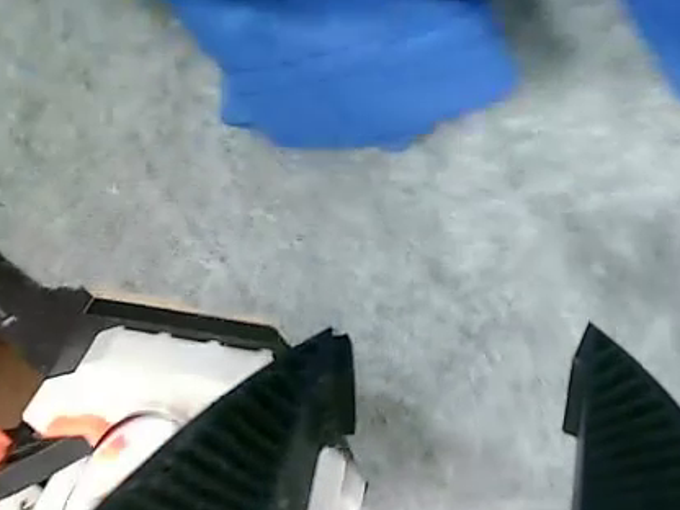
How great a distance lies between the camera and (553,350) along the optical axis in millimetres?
198

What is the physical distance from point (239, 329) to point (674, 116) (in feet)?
0.43

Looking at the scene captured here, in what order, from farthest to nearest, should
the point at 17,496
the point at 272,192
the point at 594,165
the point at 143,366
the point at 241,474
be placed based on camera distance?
the point at 17,496 > the point at 143,366 > the point at 272,192 > the point at 594,165 > the point at 241,474

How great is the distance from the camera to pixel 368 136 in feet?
0.47

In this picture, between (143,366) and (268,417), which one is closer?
(268,417)

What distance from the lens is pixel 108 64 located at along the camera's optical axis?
0.17 metres

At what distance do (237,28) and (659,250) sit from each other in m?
0.11

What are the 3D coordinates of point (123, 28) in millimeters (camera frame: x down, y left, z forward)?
(-48, 46, 163)

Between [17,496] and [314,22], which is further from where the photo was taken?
[17,496]

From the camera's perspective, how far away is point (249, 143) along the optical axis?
0.577 feet

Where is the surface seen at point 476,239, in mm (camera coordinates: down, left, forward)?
(-4, -33, 179)

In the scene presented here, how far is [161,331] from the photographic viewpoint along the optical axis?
22.4 centimetres

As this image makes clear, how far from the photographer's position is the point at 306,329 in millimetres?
213

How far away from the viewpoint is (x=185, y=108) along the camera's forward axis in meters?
0.17

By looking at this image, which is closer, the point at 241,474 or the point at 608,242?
the point at 241,474

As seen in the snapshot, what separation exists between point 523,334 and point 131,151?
4.35 inches

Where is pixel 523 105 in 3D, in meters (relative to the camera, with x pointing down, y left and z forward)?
(-0.031, -0.039, 0.154)

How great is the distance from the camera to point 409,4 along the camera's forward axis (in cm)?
12.0

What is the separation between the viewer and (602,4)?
5.38 inches

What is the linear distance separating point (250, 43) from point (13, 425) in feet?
0.60

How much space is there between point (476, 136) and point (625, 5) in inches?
1.58

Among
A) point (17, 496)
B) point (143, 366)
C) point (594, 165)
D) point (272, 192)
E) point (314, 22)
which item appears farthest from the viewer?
point (17, 496)

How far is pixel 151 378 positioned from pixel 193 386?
0.01 m
